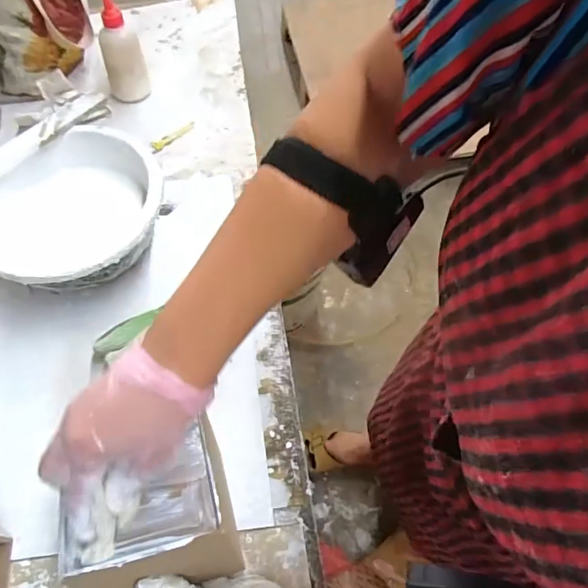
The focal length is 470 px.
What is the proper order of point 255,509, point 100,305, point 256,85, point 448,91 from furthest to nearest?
point 256,85, point 100,305, point 255,509, point 448,91

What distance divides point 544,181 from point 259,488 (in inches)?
14.12

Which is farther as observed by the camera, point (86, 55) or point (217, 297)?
point (86, 55)

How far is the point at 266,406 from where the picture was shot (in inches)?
19.09

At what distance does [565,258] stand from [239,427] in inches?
14.16

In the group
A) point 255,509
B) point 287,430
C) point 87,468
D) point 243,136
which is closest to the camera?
point 87,468

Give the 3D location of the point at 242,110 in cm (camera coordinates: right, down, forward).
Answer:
(-8.0, -26.8, 73.2)

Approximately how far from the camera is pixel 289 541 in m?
0.406

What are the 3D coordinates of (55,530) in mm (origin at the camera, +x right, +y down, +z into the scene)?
(-224, 221, 408)

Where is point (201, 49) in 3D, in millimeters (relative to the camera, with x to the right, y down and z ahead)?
(-166, -418, 859)

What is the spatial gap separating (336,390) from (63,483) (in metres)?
0.981

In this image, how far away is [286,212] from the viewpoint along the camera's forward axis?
28.1cm

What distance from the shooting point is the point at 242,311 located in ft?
0.934

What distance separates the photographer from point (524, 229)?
0.199m

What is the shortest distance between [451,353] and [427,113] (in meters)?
0.114

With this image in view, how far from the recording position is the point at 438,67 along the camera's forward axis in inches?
8.35

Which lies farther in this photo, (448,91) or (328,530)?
(328,530)

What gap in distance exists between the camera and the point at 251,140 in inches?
27.20

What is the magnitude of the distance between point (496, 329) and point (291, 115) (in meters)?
1.758

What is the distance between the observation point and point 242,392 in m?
0.493

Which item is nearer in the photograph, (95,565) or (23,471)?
(95,565)

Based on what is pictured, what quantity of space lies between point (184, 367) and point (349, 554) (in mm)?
925

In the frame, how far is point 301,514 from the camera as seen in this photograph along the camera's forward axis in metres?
0.430
